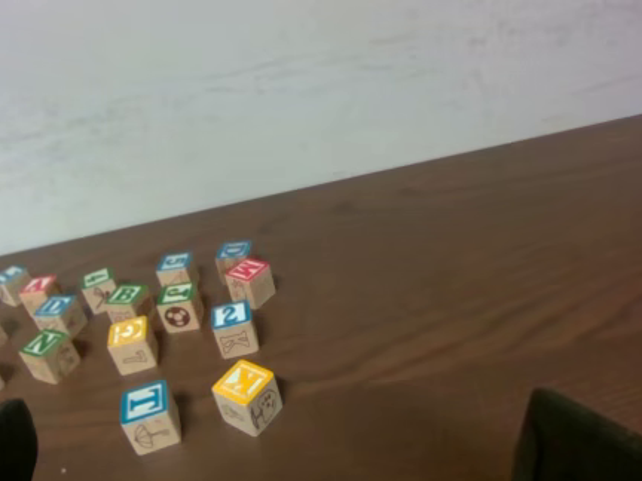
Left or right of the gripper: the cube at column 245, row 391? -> I'd say left.
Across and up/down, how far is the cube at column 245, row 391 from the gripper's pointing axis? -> Move the gripper 15 millimeters to the left and 121 millimeters down.
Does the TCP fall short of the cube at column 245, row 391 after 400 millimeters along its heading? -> Nope
